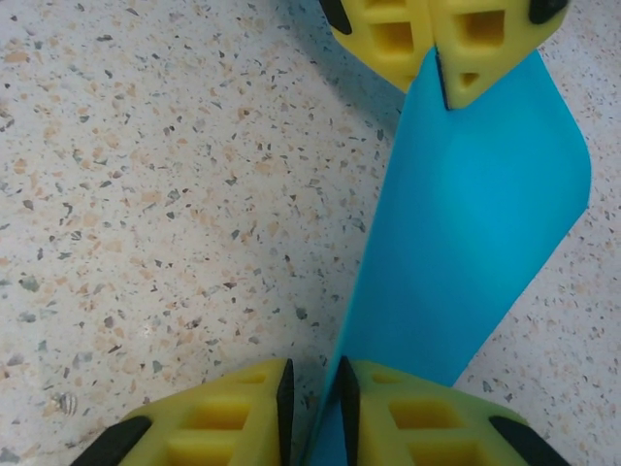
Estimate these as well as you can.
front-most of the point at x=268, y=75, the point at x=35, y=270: point at x=35, y=270
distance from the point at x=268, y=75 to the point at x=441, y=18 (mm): 70
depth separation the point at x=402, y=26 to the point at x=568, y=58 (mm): 114
